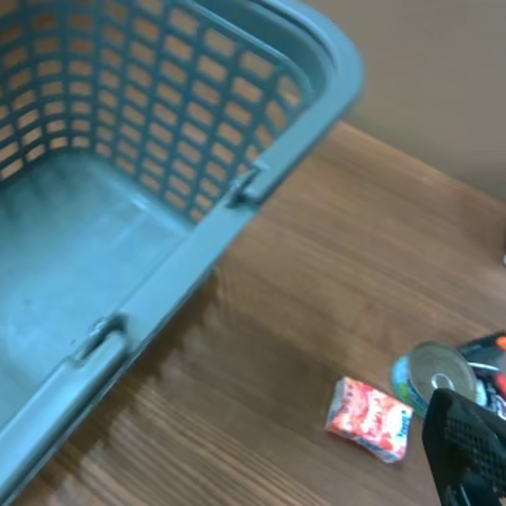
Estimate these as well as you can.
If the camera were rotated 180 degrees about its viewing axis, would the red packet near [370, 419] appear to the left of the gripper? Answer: yes
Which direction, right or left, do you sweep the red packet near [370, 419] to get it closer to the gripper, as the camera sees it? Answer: left
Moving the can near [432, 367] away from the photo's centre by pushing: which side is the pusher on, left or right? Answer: left
